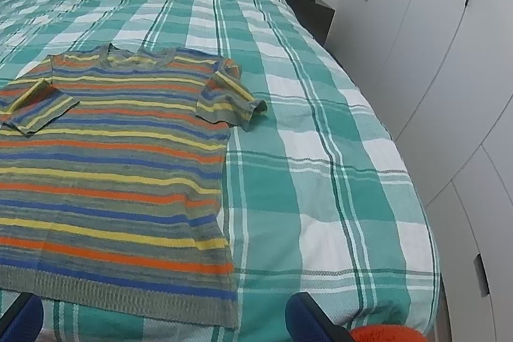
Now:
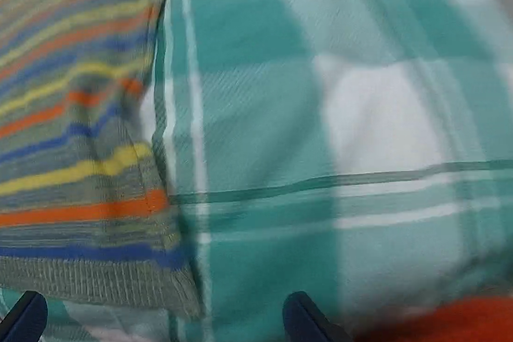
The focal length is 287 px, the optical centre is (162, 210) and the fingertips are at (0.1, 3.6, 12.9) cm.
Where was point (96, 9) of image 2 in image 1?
[180, 134]
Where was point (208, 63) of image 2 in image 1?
[252, 205]
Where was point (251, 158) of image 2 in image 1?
[267, 257]
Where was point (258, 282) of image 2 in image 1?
[264, 313]
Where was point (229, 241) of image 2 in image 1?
[253, 292]
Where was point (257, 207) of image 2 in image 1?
[267, 279]
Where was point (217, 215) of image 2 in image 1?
[249, 280]
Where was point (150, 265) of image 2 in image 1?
[216, 299]
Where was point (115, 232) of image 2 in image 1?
[200, 279]
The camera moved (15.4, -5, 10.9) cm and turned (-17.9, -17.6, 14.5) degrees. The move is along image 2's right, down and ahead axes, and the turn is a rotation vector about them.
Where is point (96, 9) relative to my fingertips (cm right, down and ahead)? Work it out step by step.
Same point in image 1: (180, 134)
Lens distortion: too large to triangulate
Estimated depth: about 21.2 cm
Right of the camera: about -6.1 cm
Down from the camera: about -18.5 cm
From the fingertips = (right, down, depth) - fingertips = (-6.1, -18.5, 21.2) - (0.1, 3.6, 12.9) = (-6.2, -22.1, 8.3) cm
Between the fingers? no
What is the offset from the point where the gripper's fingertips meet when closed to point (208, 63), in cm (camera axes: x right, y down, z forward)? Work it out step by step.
Same point in image 1: (252, 205)
Lens distortion: large, but it has little effect on this depth
Without the rotation = (252, 205) rotated by (17.9, 17.6, -14.5) degrees = (356, 61)
Parallax in x = 356 - 208 = 148 px
Pixels from centre = 356 - 162 = 194 px
Depth = (focal length * move right - pixels from centre * move ahead) / parallax = (287 * 15.4 - 194 * 10.9) / 148 = (4419.8 - 2114.6) / 148 = 2305.2 / 148 = 15.6 cm
Right of the camera: about 2.8 cm
Down from the camera: about -8.9 cm
From the fingertips = (right, down, depth) - fingertips = (2.8, -8.9, 15.6) - (0.1, 3.6, 12.9) = (2.7, -12.5, 2.7) cm
Between the fingers? no
